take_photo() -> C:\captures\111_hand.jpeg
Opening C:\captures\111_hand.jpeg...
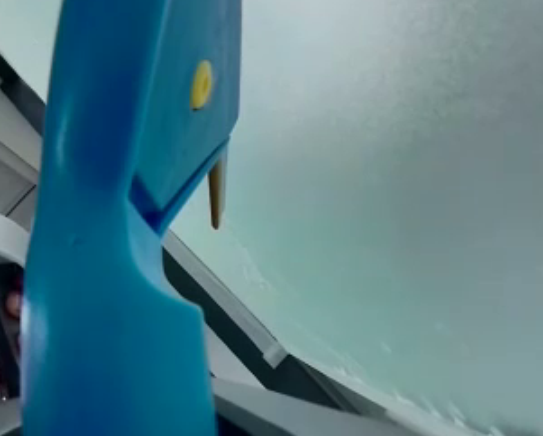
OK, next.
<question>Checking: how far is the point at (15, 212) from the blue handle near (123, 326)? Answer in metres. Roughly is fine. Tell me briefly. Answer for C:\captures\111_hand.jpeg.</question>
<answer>Roughly 2.81 meters in a straight line.</answer>
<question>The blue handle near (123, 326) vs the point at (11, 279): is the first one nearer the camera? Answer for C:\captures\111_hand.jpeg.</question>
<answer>yep</answer>
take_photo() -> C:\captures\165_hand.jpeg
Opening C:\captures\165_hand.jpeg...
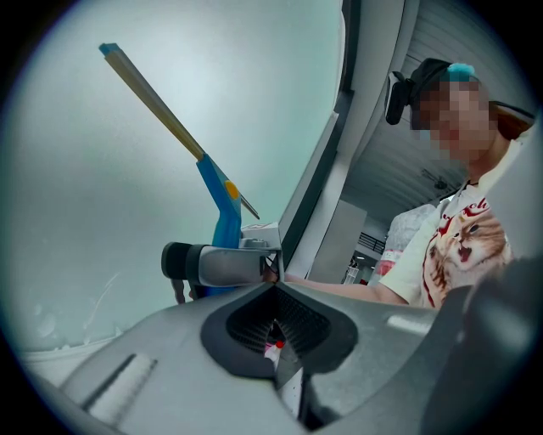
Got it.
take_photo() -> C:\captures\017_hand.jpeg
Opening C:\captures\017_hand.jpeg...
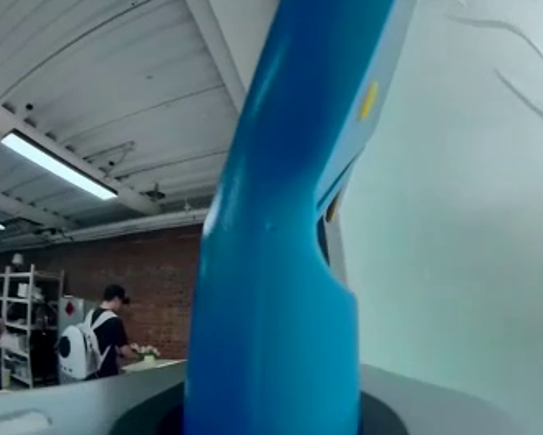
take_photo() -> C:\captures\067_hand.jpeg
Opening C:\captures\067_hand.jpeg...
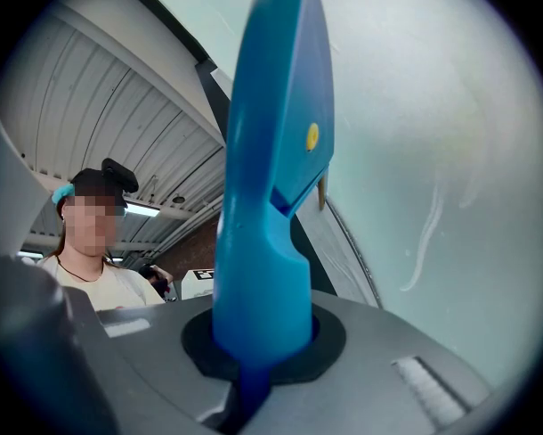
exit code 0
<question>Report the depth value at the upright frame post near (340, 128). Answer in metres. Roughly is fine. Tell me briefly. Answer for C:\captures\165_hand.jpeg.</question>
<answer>Estimated at 0.77 meters.</answer>
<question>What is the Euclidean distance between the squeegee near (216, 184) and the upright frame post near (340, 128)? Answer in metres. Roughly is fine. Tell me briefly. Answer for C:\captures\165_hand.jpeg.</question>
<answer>1.06 meters</answer>
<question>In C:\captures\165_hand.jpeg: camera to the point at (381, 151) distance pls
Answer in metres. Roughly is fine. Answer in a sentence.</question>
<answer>It's about 1.45 meters away.</answer>
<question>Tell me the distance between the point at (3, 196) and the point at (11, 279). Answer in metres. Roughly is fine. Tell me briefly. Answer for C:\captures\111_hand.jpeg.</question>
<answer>About 2.51 meters apart.</answer>
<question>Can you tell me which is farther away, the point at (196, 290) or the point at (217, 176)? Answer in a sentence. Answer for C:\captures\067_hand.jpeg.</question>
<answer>It would be the point at (217, 176).</answer>
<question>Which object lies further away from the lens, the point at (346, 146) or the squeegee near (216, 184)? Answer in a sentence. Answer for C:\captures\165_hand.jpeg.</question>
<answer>The point at (346, 146), it's more distant.</answer>
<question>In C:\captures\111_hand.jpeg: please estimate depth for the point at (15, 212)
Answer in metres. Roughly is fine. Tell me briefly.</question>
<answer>1.74 meters from the camera.</answer>
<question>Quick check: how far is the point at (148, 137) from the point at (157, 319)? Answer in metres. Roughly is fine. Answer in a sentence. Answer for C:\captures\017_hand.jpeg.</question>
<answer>My estimate is 2.24 meters.</answer>
